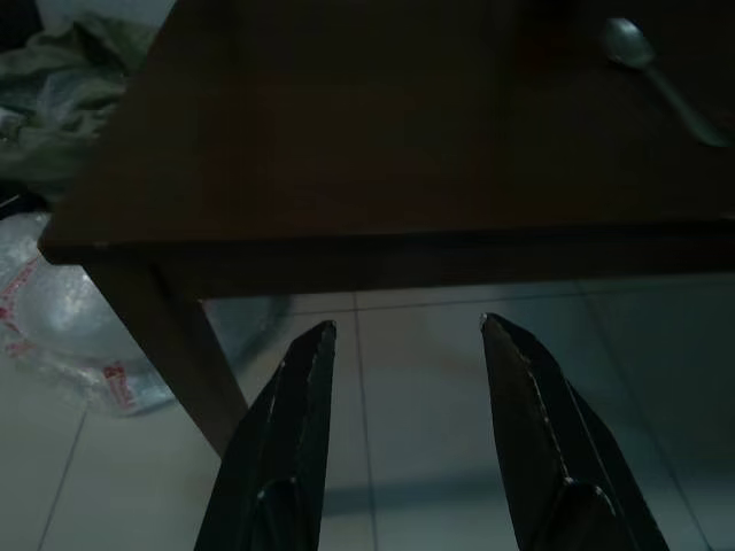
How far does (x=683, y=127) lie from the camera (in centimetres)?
32.6

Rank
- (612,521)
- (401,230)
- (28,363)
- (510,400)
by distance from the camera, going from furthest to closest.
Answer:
(28,363) → (401,230) → (510,400) → (612,521)

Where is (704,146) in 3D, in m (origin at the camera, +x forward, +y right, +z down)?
(0.313, 0.225, -0.086)

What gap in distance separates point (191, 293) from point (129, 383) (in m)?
0.715

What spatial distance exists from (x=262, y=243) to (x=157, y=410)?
2.732 feet

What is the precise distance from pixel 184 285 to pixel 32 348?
680mm

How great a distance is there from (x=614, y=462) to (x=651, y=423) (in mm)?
1036

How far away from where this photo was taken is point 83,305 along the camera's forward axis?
80.8 centimetres

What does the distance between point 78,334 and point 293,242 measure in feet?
2.328

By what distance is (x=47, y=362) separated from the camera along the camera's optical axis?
781mm

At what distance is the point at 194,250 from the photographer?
0.270 metres

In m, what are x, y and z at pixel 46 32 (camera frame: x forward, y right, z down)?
(0.963, -0.670, -0.500)

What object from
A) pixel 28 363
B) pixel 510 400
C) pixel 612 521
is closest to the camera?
pixel 612 521

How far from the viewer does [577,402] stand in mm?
80

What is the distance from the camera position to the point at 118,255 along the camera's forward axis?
0.271 metres

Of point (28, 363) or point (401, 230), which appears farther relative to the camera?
point (28, 363)

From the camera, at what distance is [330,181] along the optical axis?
29.2 centimetres

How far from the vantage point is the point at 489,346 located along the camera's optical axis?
111 mm

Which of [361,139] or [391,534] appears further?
[391,534]

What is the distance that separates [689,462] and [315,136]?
0.955 m

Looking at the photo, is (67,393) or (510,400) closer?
(510,400)

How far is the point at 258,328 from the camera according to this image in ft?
3.640

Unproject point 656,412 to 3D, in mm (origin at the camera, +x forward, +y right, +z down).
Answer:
(935, 575, 279)
